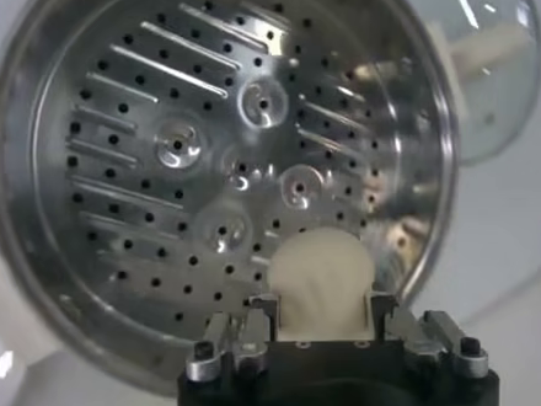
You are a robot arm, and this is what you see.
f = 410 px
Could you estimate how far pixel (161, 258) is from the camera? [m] About 0.313 metres
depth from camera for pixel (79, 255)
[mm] About 286 millimetres
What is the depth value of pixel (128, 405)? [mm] About 457 millimetres
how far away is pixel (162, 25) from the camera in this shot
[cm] About 29.7 centimetres
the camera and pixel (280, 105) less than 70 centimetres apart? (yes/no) Yes
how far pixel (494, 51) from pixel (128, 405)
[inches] About 25.6 inches
